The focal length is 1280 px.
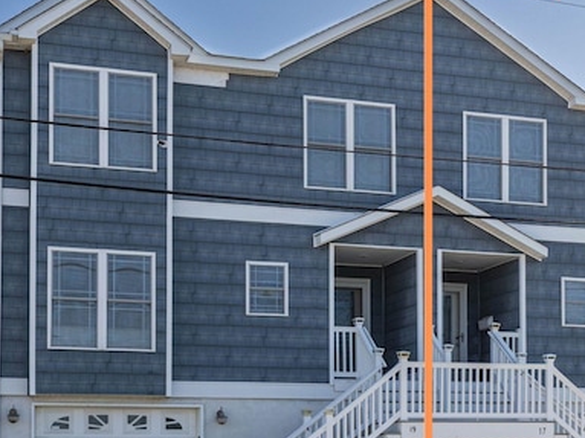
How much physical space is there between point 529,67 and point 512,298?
13.7 feet

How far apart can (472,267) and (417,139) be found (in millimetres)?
2893

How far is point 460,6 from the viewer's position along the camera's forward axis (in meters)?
22.5

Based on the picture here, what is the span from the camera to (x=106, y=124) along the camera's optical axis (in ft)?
66.5

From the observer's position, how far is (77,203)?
20.1 meters

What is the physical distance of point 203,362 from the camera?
20.8 meters

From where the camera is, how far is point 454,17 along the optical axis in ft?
74.3

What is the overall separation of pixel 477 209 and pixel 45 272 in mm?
7439

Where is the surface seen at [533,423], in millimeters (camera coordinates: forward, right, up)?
(20158, 3835, -3253)

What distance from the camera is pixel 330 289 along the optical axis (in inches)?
847

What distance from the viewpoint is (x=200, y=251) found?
20889 mm

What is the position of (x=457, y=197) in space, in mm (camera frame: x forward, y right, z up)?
(21888, 2836, 368)

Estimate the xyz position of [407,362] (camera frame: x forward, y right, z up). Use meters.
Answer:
(20.16, 1.81, -2.27)

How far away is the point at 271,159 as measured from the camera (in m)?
21.3

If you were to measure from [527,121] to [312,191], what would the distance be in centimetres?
434

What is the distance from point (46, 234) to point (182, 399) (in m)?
3.43

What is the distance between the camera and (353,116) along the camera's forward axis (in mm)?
21847

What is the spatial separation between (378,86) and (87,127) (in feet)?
16.9
